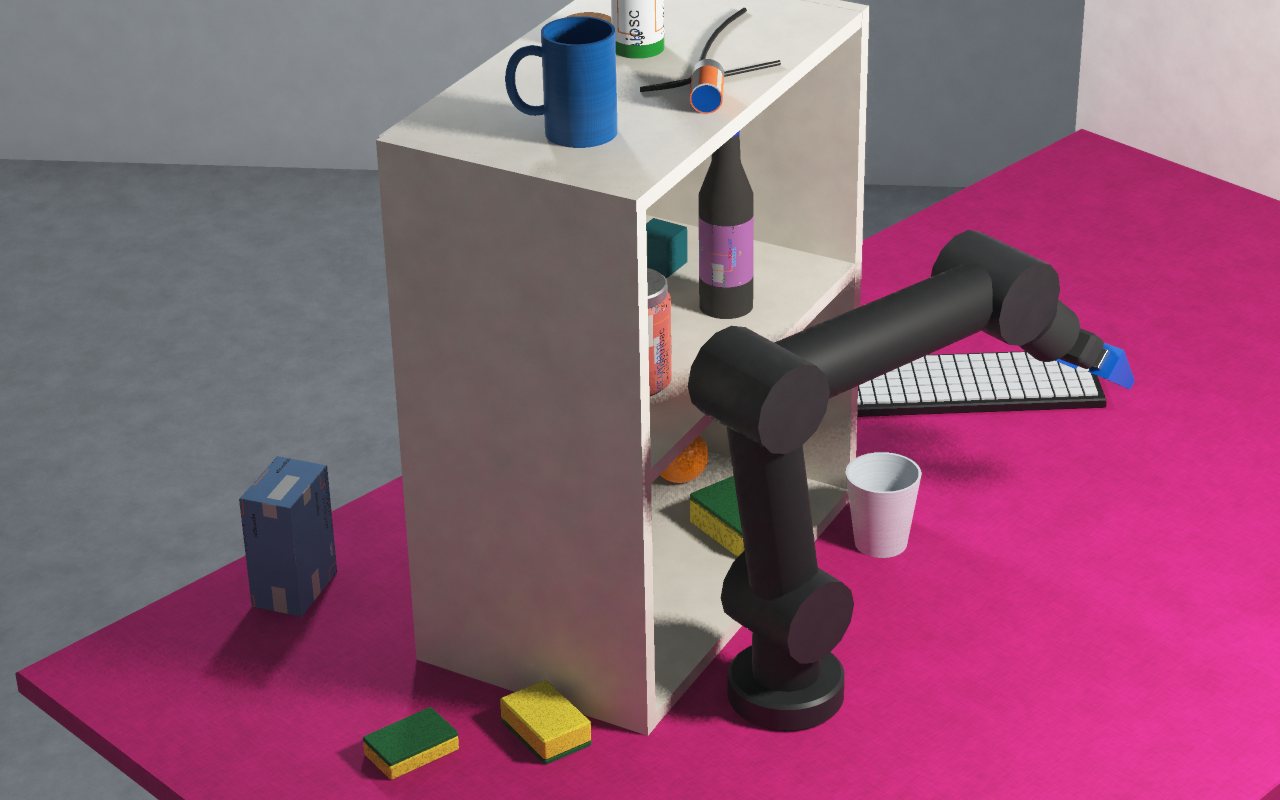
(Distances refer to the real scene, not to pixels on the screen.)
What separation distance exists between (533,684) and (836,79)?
29.25 inches

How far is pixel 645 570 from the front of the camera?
2.655m

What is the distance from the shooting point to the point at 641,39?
270.5 centimetres

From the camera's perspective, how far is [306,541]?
2.938 metres

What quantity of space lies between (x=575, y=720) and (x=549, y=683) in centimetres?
7.1

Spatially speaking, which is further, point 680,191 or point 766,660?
point 680,191

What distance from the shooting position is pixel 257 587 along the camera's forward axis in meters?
2.959

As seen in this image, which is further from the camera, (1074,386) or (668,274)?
(1074,386)

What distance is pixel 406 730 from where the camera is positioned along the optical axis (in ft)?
8.987

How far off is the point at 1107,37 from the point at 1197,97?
0.174m

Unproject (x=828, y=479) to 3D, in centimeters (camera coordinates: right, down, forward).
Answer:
(22.8, 9.6, 314.0)

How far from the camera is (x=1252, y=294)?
3.564 meters

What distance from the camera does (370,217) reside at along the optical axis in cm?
567.7

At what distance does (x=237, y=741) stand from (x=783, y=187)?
873 mm

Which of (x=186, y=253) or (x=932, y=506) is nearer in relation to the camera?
(x=932, y=506)

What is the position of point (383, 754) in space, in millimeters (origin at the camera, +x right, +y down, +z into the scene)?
(-267, 369, 2706)

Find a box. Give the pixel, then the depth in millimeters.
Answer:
(288, 535), 2903 millimeters

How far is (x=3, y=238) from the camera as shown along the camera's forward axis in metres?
5.624
